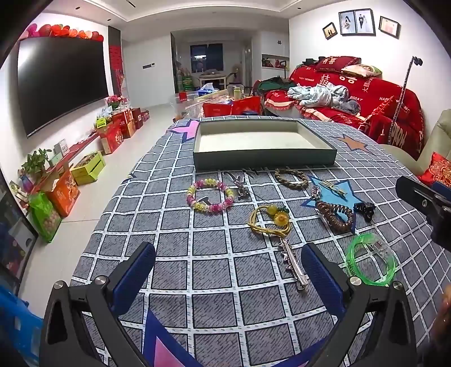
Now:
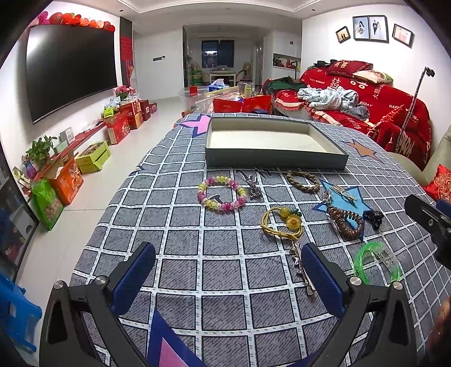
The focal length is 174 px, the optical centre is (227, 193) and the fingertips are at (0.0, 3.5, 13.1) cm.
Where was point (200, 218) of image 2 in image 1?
[189, 220]
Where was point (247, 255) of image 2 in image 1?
[235, 254]
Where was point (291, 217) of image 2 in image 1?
[279, 214]
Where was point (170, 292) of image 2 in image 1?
[162, 292]
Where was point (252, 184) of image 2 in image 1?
[240, 184]
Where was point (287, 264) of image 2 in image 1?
[276, 261]
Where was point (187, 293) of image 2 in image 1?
[178, 292]
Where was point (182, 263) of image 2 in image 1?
[173, 264]
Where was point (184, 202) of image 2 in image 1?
[174, 206]
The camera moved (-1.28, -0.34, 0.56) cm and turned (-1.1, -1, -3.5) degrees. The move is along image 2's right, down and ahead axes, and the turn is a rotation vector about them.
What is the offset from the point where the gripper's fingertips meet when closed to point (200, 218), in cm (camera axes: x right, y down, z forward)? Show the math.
In image 1: (189, 220)
Lens distortion: small
Corrected for the turn = (189, 220) rotated by (1.1, 1, 3.5) degrees = (191, 214)
Parallax in x = 191 - 200 = -9 px, too small to triangulate
Estimated depth ≈ 21.4 cm
Right of the camera = (x - centre x) * depth / focal length = (200 - 227) * 21.4 / 174 = -3.3 cm
Down from the camera = (y - centre y) * depth / focal length = (218 - 193) * 21.4 / 174 = 3.1 cm
From the fingertips = (right, down, depth) - fingertips = (-3.3, 3.1, 21.4) - (0.0, 3.5, 13.1) = (-3.3, -0.4, 8.3) cm
Between the fingers? no
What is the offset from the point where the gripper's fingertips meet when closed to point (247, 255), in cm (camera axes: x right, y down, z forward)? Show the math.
In image 1: (235, 254)
Lens distortion: too large to triangulate
Estimated depth ≈ 17.4 cm
Right of the camera ≈ 2.1 cm
Down from the camera ≈ 6.5 cm
From the fingertips = (right, down, depth) - fingertips = (2.1, 6.5, 17.4) - (0.0, 3.5, 13.1) = (2.1, 3.0, 4.3) cm
Between the fingers? no
